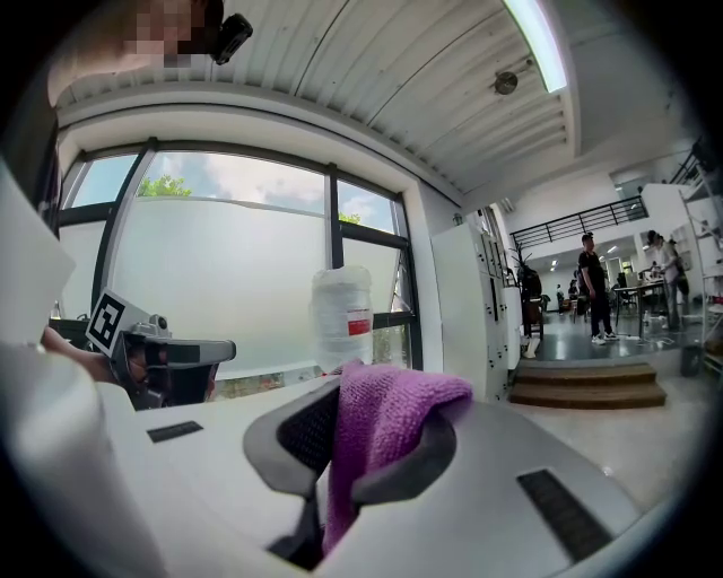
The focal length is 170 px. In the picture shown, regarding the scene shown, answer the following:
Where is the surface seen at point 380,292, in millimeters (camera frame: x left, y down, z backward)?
(-225, 1, -1676)

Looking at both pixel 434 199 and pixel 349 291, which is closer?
pixel 349 291

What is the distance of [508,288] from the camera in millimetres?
1644

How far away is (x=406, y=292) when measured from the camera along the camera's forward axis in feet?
6.01

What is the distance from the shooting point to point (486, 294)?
1.26 metres

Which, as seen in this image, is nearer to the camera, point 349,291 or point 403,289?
point 349,291

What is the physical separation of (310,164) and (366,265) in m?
1.13

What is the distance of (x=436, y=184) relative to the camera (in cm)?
193.6

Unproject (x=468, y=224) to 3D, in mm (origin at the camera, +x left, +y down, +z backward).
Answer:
(-972, -604, -1284)

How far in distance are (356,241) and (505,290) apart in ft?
5.87

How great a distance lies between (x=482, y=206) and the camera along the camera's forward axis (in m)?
2.14

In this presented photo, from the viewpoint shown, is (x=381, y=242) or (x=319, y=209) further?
(x=381, y=242)

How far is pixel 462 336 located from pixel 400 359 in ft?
2.35

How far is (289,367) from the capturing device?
1105 mm

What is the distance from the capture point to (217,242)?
36.50 inches

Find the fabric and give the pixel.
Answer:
(389,413)

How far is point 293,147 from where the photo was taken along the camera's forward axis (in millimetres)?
1182

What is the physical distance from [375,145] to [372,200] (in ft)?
1.96
